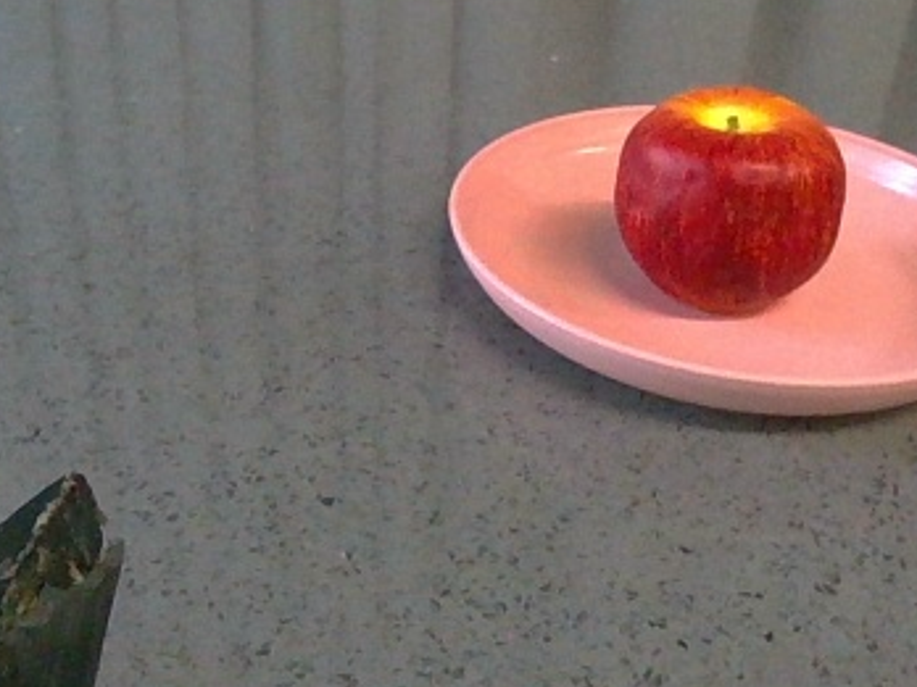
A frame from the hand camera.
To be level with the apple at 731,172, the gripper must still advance 20.3 cm.
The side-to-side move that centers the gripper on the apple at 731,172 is 8.0 cm to the right.
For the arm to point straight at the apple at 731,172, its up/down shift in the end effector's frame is 6.0 cm down.
